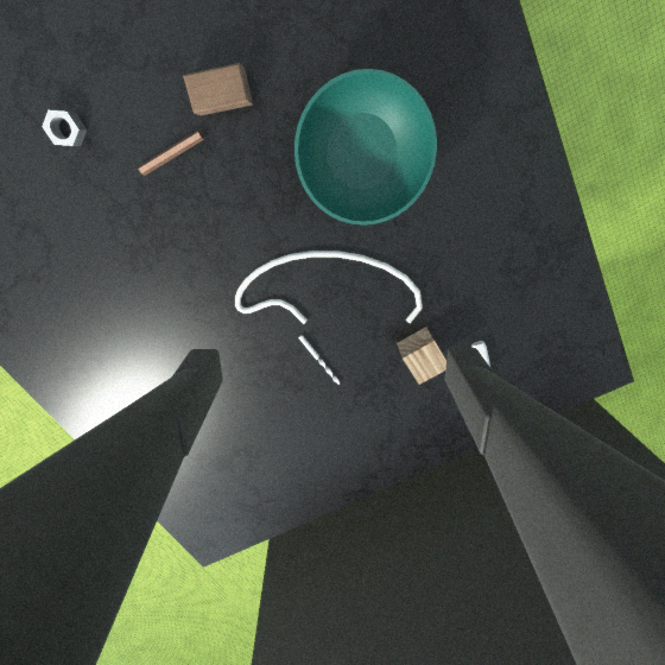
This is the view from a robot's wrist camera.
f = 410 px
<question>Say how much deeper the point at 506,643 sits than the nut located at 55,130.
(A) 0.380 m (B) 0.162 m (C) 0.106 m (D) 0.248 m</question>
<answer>C</answer>
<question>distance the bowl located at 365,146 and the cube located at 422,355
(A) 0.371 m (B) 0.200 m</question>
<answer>B</answer>
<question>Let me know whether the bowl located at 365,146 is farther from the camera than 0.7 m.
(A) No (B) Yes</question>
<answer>A</answer>
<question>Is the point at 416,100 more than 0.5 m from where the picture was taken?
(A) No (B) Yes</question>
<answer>A</answer>
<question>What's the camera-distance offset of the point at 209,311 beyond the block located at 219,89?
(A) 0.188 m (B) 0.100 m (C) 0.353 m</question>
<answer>B</answer>
